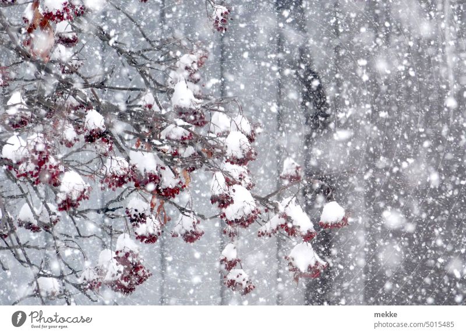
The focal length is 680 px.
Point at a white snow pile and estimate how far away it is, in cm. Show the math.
Location: (304, 258)
Edge pixels: (290, 252), (324, 265)
Size in the image = sqrt((324 - 290)^2 + (265 - 252)^2) = 36 px
Actual size: about 9.0 cm
Distance from the camera = focal length * actual size / size in the image = 680 * 9.0 / 36 = 170.0 cm
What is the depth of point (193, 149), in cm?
144.9
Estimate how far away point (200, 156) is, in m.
1.45
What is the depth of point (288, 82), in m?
1.87
